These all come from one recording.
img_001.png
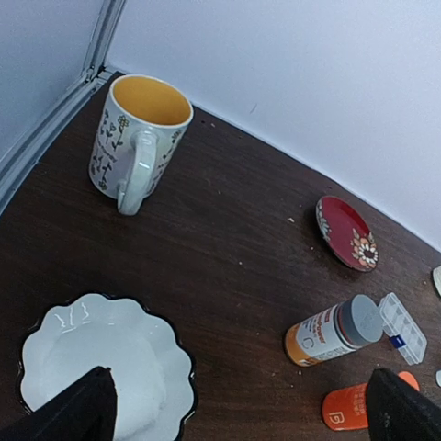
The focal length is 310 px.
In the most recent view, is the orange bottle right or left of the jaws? Right
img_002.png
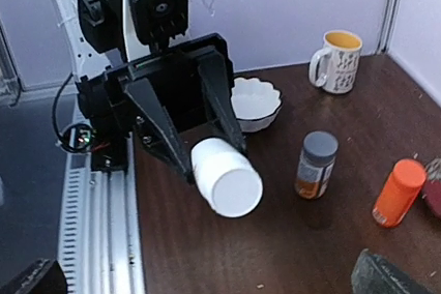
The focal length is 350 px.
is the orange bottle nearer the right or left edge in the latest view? Right
